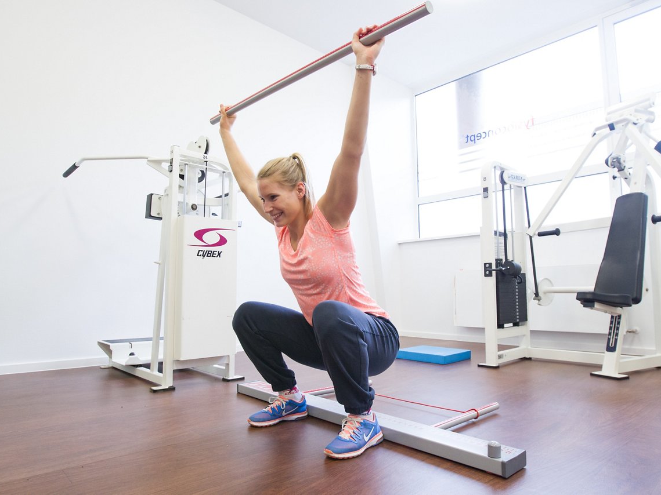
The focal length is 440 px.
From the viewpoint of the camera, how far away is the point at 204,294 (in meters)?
2.24

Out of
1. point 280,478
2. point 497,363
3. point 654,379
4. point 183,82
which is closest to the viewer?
point 280,478

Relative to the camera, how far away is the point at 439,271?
14.0ft

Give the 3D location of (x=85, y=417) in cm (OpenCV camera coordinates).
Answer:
(-90, 63, 164)

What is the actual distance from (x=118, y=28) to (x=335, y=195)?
2766 millimetres

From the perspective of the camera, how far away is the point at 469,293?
3.90 meters

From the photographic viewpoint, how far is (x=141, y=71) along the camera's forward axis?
3181 millimetres

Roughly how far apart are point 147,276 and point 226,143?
5.50 feet

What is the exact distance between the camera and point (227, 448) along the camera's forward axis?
1.28m

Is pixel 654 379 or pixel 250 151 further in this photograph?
pixel 250 151

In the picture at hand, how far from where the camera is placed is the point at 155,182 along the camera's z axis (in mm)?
3191

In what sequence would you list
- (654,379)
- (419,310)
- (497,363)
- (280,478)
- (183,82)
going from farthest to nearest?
1. (419,310)
2. (183,82)
3. (497,363)
4. (654,379)
5. (280,478)

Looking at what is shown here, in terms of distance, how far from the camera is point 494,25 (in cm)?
388

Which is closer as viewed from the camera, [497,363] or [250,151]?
[497,363]

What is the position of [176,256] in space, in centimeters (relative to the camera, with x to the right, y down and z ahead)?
(-76, 4, 221)

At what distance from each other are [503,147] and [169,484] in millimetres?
4070

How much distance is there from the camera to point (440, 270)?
427 cm

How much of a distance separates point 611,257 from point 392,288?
7.79ft

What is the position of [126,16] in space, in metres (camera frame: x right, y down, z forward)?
(-1.43, -1.62, 3.13)

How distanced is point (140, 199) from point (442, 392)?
2.37m

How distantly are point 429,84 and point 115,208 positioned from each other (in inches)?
140

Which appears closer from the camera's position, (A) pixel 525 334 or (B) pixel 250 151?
(A) pixel 525 334

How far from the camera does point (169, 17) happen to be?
3345 millimetres
